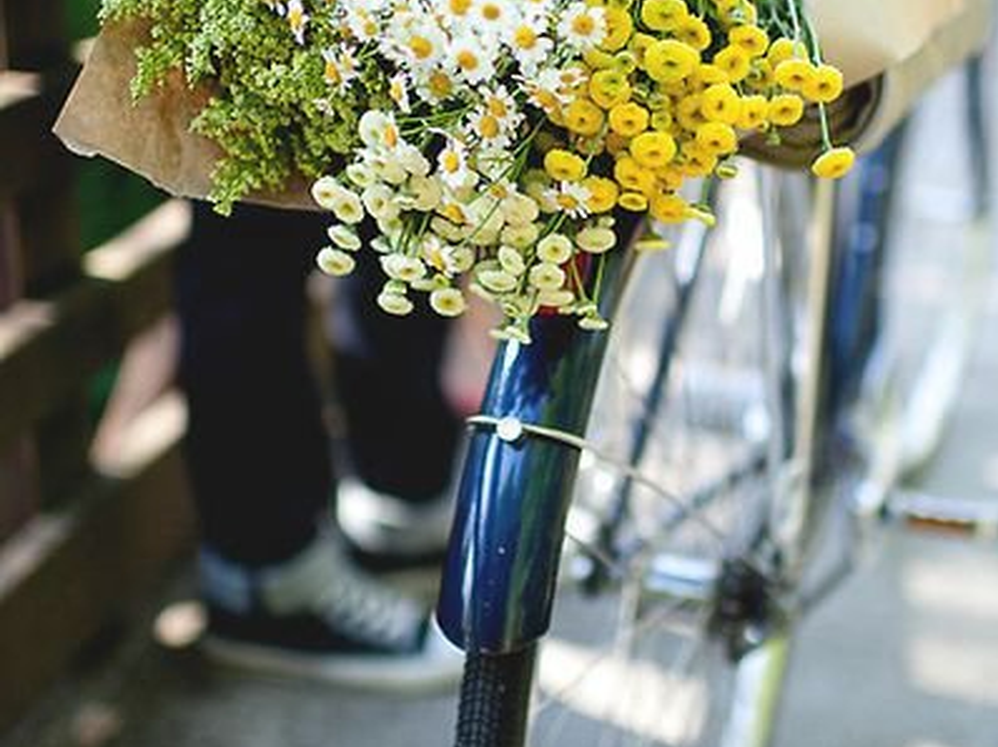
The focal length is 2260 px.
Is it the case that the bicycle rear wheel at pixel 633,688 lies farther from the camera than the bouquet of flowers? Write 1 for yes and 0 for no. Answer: 1
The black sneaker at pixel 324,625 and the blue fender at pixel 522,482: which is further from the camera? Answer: black sneaker
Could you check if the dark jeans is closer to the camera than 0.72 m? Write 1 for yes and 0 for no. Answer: 0
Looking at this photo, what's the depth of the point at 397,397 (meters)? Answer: 2.00
